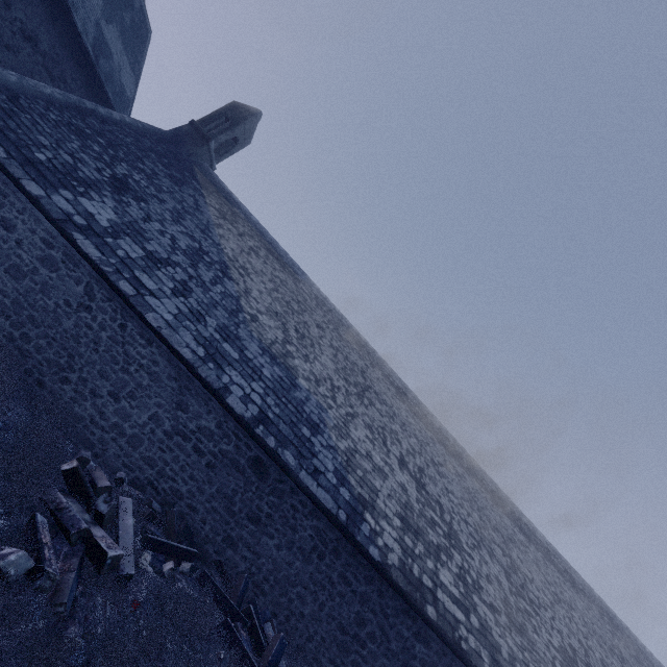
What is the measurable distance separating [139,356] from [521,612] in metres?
14.1

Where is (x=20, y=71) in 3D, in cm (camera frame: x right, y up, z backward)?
(-1037, 868, -1105)

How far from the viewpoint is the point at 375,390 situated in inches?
538

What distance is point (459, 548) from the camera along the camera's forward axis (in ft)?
34.9

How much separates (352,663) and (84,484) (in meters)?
6.98

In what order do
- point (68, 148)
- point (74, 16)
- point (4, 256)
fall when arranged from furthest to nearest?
point (74, 16) > point (68, 148) > point (4, 256)

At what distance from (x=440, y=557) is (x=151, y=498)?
796 cm

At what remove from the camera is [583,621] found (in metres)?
13.8

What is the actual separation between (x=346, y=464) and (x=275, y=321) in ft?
16.7

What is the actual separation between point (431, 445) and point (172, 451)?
1071 cm

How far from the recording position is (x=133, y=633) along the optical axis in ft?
13.7

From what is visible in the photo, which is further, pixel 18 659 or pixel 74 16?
pixel 74 16

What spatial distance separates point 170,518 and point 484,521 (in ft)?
39.5

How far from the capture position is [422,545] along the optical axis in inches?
369

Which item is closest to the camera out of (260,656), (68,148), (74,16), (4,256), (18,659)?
(18,659)

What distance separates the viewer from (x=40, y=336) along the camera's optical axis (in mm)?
7148

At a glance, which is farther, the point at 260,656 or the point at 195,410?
the point at 195,410

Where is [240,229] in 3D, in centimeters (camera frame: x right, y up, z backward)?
(-387, 430, -1384)

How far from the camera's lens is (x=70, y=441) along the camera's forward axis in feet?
21.9

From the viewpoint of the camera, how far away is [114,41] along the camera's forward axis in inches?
525

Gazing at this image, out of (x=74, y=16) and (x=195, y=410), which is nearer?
(x=195, y=410)

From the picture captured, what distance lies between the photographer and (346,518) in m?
8.00

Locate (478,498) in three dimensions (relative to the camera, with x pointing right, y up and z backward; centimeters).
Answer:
(631, -717, -1448)
